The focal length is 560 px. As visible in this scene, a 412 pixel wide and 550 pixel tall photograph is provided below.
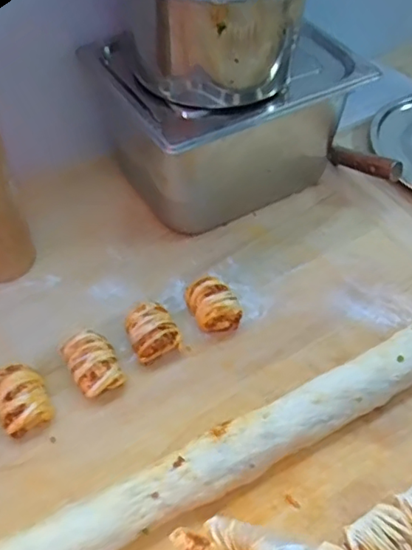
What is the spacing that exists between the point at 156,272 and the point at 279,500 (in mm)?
330

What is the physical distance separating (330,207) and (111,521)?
0.549 metres

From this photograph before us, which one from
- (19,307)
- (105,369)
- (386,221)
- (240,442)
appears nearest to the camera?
(240,442)

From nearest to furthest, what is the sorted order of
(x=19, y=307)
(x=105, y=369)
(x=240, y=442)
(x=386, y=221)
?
(x=240, y=442) → (x=105, y=369) → (x=19, y=307) → (x=386, y=221)

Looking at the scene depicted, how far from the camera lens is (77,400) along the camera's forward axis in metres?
0.625

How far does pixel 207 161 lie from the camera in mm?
707

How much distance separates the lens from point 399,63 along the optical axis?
4.000 feet

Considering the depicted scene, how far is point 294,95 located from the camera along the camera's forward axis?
759 mm

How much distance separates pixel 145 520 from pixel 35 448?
5.82 inches

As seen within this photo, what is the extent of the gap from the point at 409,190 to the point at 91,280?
1.687ft

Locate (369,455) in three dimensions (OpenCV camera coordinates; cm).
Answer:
(17.1, 18.9, 59.6)

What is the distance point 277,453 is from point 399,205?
47.0 centimetres

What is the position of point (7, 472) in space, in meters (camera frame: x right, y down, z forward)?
(-0.203, 0.201, 0.576)

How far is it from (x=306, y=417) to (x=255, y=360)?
0.108 m

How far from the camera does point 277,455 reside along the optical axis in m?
0.572

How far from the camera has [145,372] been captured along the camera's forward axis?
2.147 ft

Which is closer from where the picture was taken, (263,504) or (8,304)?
(263,504)

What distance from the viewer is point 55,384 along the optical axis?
25.09 inches

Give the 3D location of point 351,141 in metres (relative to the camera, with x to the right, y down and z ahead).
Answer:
(0.256, -0.234, 0.987)

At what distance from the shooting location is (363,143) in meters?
0.968

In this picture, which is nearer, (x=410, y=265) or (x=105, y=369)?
(x=105, y=369)

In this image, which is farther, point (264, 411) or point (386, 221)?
point (386, 221)

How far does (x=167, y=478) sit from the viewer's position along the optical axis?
536 millimetres
